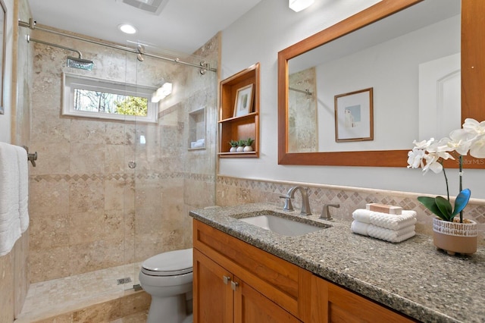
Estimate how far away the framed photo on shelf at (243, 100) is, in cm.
208.4
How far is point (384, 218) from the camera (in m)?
0.930
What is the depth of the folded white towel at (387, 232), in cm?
92.6
